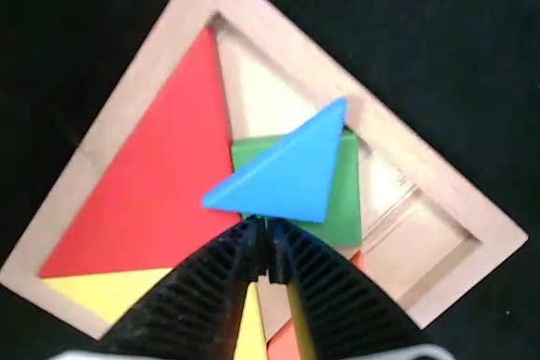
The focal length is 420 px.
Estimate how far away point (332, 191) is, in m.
0.128
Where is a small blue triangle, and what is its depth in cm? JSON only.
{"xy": [285, 183], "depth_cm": 11.9}
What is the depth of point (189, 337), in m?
0.085
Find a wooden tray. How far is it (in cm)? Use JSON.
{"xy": [436, 236], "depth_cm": 14.0}
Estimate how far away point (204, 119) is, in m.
0.121
